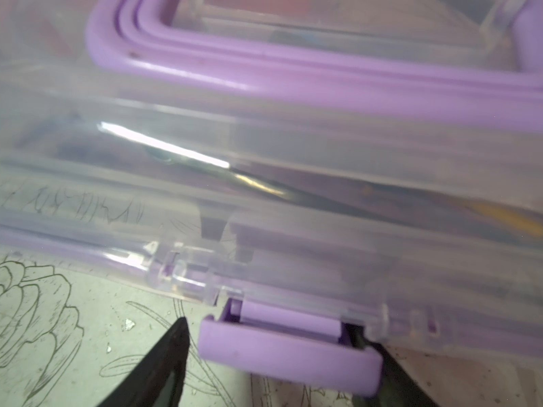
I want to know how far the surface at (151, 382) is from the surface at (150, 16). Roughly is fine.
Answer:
10 cm
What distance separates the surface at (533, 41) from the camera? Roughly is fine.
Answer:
7 cm
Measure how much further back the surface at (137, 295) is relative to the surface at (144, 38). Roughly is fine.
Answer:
8 cm
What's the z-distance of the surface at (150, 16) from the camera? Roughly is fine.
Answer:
6 cm
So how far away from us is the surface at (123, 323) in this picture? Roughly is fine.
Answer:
13 cm
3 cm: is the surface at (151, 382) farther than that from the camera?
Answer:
yes
